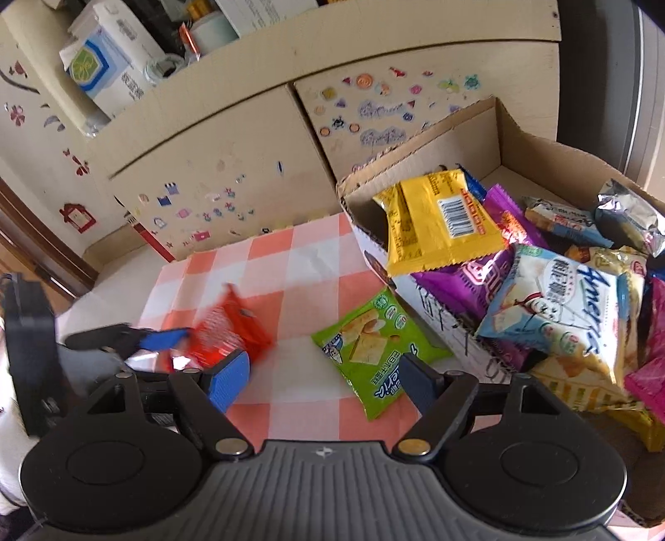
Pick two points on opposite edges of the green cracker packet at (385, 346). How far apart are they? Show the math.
Physical size ≈ 6.0 cm
Endpoints: (343, 376), (416, 325)
Size in the image = sqrt((416 - 343)^2 + (376 - 325)^2) = 89 px
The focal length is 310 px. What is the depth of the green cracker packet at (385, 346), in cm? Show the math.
Distance = focal length * physical size / size in the image = 310 * 6.0 / 89 = 20.9 cm
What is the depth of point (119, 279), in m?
1.03
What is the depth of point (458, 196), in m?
0.17
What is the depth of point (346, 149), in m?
0.28
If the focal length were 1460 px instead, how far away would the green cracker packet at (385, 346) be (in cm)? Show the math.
Distance = focal length * physical size / size in the image = 1460 * 6.0 / 89 = 98.4 cm
